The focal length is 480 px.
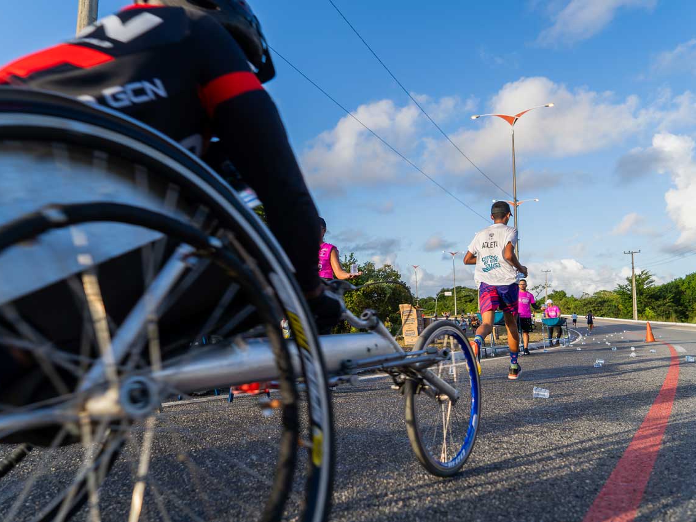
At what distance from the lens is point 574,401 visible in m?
4.16

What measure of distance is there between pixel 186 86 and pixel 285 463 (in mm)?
934

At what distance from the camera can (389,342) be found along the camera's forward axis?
208 centimetres

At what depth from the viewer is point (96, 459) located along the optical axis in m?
1.49

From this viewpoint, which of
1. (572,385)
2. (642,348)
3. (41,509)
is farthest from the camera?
(642,348)

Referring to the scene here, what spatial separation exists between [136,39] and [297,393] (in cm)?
91

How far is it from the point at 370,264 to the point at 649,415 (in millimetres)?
24197

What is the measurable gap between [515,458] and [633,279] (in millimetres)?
82703

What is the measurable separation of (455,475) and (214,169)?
1.75m

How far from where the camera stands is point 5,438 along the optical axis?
104cm

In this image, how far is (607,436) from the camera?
2895mm

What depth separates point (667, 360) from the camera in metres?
7.84

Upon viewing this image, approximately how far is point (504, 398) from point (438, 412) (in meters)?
2.08

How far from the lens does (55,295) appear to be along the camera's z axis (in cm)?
100

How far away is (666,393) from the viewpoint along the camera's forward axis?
4.48 metres

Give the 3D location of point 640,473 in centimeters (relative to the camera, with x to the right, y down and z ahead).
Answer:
(133, 97, 218)

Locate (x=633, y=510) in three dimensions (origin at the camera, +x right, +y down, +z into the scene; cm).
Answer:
(106, 93, 178)

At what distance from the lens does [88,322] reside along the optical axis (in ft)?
3.50

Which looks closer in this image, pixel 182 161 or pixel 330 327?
pixel 182 161

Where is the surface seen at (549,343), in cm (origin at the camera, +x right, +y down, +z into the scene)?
(605, 248, 1444)

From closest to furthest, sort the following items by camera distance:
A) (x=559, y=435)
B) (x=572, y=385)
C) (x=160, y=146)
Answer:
(x=160, y=146), (x=559, y=435), (x=572, y=385)

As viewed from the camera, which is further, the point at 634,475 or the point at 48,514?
the point at 634,475

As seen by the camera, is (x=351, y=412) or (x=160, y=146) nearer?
(x=160, y=146)
